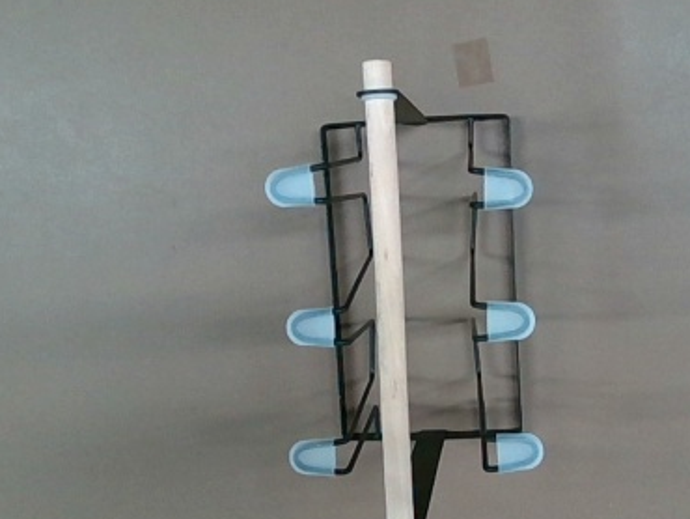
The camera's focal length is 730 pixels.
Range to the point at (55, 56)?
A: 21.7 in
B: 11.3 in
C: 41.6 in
A
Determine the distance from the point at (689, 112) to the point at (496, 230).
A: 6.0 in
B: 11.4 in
A
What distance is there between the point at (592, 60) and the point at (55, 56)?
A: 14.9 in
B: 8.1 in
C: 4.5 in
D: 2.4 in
A
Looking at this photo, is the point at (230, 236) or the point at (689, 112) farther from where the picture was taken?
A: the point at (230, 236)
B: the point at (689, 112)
A
